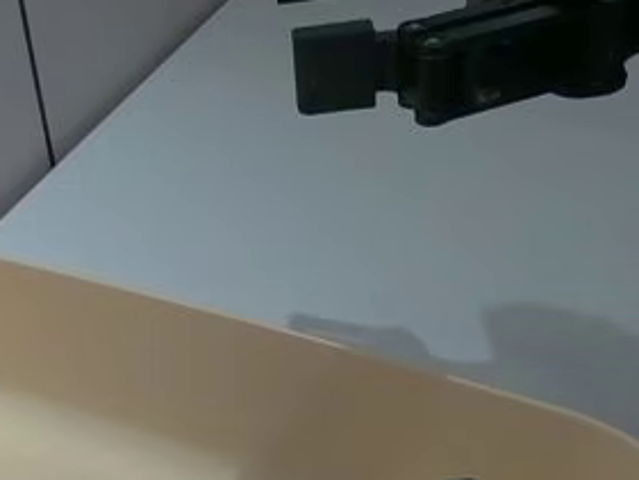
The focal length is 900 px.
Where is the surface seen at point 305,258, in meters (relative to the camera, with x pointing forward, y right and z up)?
(0.473, -0.008, -0.010)

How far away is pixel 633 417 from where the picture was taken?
0.39 metres

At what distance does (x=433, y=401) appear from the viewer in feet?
0.93

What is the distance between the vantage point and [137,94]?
60.8cm

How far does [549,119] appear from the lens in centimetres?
60.4

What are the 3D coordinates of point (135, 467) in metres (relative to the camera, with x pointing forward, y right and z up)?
(0.334, -0.071, -0.088)

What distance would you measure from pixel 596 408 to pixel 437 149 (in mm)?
221

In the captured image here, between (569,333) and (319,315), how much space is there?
0.12 m

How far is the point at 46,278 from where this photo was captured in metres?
0.32

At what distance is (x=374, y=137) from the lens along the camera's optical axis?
58.0cm

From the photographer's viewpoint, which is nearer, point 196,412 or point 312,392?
point 312,392

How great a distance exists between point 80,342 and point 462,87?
179mm

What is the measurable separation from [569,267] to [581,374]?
81 mm

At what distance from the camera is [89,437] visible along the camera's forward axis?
1.115 feet

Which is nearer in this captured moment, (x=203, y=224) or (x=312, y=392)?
(x=312, y=392)

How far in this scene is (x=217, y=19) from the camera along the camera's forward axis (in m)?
0.72

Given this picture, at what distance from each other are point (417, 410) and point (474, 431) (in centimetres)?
1.9

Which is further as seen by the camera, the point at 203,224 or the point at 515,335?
the point at 203,224

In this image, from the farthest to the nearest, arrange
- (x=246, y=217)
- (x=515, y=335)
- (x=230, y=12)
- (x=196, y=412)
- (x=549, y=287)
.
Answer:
1. (x=230, y=12)
2. (x=246, y=217)
3. (x=549, y=287)
4. (x=515, y=335)
5. (x=196, y=412)

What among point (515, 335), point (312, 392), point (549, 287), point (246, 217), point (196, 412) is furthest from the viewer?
point (246, 217)

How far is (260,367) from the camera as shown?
0.30 meters

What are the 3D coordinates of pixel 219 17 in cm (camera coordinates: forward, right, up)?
(72.4, -8.0, 17.4)

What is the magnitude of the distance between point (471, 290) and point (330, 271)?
0.07 metres
